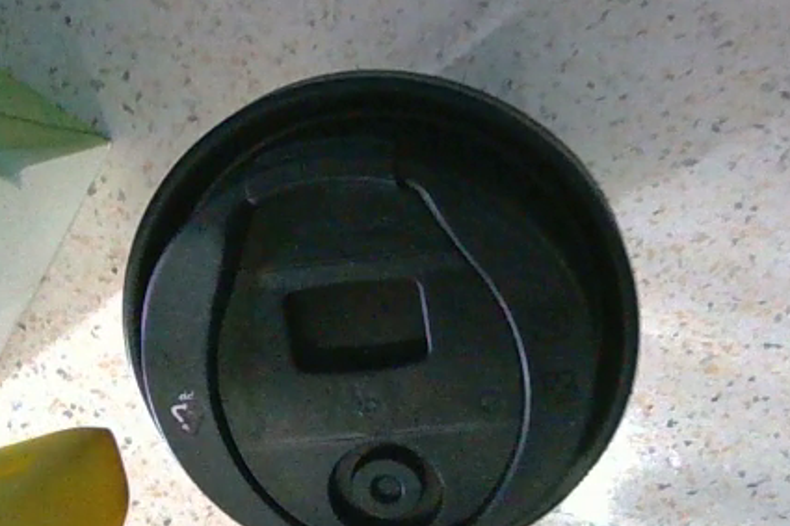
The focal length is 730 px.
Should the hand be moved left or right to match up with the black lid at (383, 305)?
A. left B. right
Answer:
A.
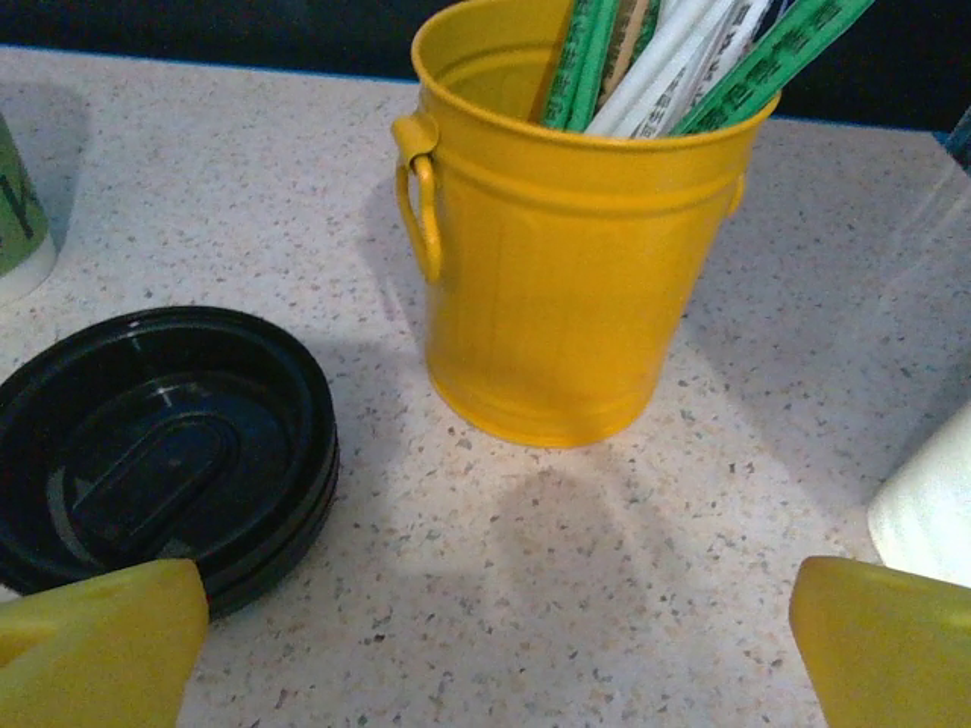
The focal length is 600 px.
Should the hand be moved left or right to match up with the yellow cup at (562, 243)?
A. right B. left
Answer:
A.
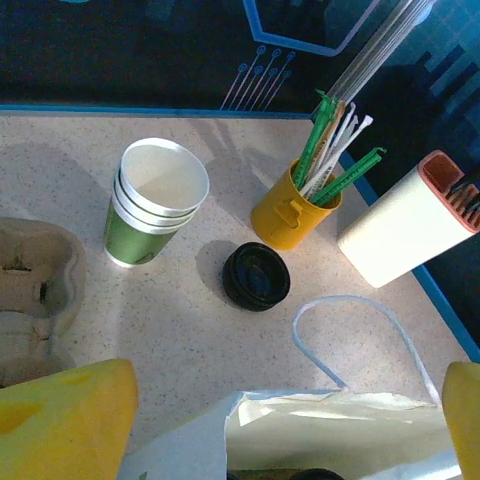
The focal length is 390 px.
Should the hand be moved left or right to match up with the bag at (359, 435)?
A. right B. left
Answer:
A.
